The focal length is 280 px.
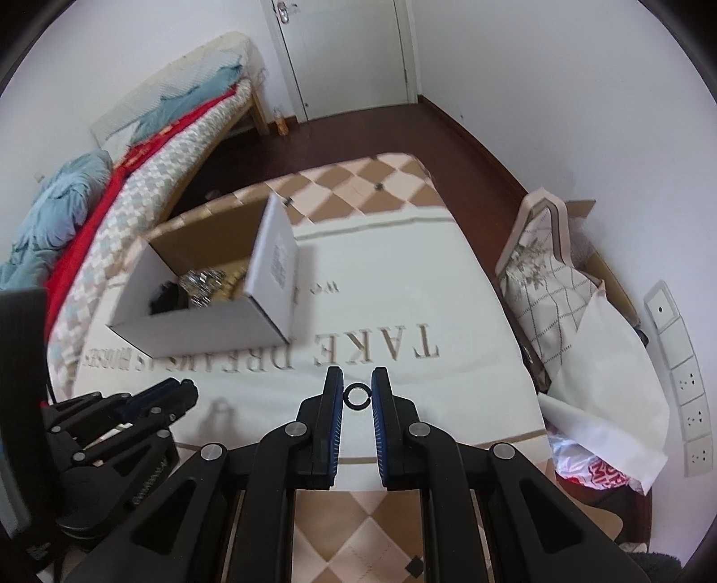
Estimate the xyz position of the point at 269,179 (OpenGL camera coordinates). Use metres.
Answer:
(-0.462, 0.665, -1.301)

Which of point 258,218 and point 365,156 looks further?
point 365,156

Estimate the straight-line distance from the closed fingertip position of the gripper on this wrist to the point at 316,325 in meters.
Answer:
0.111

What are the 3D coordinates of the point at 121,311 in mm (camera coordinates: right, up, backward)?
(-240, -6, -206)

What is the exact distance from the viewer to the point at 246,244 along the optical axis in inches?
11.08

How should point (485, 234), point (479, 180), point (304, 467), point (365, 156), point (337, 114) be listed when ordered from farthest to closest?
point (337, 114), point (365, 156), point (479, 180), point (485, 234), point (304, 467)

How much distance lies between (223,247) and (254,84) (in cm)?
189.1

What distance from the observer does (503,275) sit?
1.818ft

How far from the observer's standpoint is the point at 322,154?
4.431ft

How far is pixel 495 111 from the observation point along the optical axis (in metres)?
0.832

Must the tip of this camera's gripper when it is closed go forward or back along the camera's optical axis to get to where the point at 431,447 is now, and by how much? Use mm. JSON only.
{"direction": "back", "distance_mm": 62}

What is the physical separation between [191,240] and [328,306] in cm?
17.9

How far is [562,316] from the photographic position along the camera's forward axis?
42.6cm

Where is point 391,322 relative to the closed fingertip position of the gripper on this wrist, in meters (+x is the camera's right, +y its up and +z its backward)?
(0.027, 0.022, -0.094)

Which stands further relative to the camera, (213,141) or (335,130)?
(335,130)

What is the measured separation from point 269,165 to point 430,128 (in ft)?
3.269

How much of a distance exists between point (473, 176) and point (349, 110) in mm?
1276

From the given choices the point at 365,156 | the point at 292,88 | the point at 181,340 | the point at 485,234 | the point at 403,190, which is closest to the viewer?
the point at 181,340

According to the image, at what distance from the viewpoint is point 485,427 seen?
16.5cm

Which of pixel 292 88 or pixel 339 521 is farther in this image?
pixel 292 88

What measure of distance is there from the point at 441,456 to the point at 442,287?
187 millimetres

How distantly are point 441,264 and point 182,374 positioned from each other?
272 mm

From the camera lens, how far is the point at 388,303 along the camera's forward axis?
0.766 ft

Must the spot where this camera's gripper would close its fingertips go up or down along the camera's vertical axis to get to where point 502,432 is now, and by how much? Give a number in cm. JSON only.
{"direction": "down", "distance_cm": 5.3}

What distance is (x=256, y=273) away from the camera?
17.9 cm

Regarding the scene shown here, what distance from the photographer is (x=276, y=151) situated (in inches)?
59.21

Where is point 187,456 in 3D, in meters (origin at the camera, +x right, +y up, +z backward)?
(-0.147, -0.131, -0.180)
